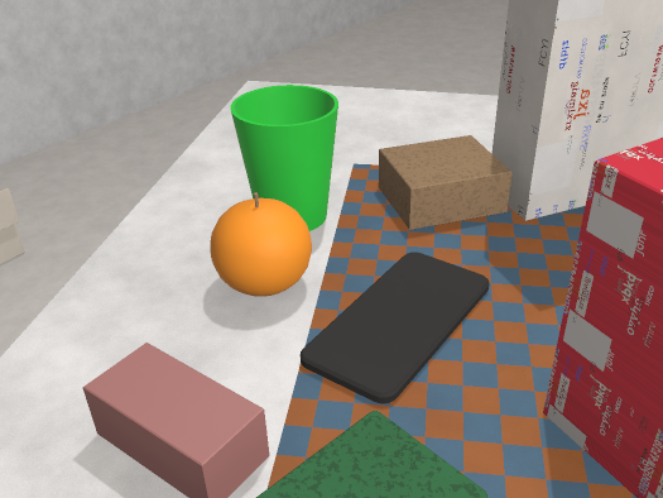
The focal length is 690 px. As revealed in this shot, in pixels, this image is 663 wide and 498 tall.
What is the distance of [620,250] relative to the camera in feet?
1.011

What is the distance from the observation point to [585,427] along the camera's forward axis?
36.6cm

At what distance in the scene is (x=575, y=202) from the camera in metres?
0.581

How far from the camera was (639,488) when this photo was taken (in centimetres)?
34.3

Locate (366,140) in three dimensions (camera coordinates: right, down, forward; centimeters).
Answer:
(3.6, -11.0, 70.8)

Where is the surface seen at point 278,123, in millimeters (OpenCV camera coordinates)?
(-44, -104, 577)

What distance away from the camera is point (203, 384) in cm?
37.2

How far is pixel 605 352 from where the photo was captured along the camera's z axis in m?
0.336

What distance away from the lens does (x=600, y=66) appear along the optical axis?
20.27 inches

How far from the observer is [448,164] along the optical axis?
573mm

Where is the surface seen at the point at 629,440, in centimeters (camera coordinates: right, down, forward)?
(14.8, 9.5, 33.9)

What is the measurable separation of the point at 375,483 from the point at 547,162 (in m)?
0.322

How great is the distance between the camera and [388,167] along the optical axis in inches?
23.10
